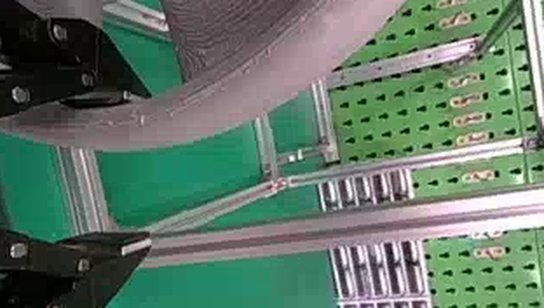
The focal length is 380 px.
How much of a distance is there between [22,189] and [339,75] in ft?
2.794

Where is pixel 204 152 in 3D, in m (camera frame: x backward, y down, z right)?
(-0.489, -0.002, -0.084)

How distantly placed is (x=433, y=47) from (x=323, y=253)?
0.575 meters

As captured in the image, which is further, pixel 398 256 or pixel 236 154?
pixel 398 256

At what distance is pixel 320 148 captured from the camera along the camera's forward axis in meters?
0.975

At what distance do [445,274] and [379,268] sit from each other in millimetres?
237

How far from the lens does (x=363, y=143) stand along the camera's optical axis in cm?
102.4

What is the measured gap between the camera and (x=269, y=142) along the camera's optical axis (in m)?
0.646

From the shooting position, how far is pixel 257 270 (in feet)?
1.834

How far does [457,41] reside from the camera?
0.920 metres

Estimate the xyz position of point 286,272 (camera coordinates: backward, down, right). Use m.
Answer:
(-0.661, 0.211, 0.027)

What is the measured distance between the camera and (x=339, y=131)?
104.7 centimetres

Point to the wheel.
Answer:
(241, 14)

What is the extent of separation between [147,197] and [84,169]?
0.091 meters

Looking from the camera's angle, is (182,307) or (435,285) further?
(435,285)

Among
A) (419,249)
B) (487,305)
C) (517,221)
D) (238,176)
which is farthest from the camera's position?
(487,305)

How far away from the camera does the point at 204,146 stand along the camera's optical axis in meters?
0.491

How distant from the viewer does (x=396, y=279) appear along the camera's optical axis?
860 millimetres
